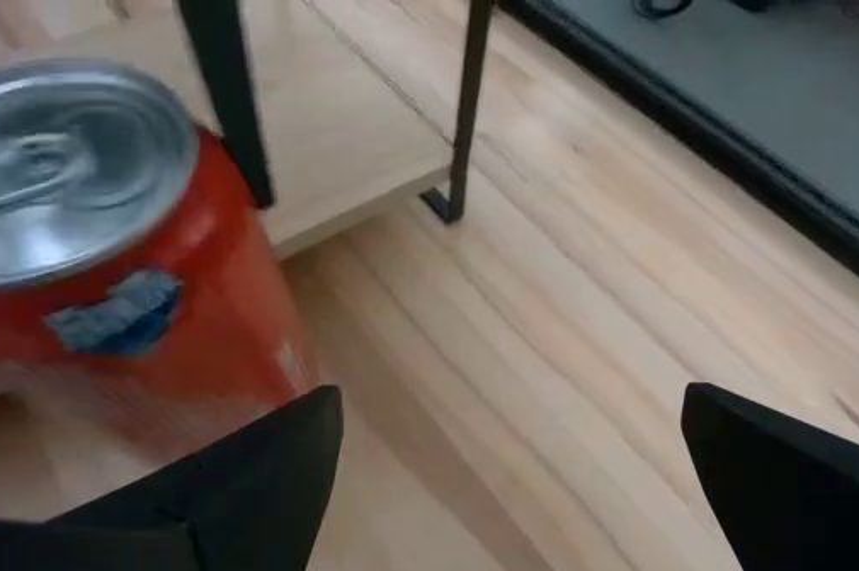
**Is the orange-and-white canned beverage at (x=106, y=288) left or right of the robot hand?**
Left

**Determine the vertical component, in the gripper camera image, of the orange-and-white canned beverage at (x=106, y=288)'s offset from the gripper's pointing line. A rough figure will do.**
Up: 25 mm

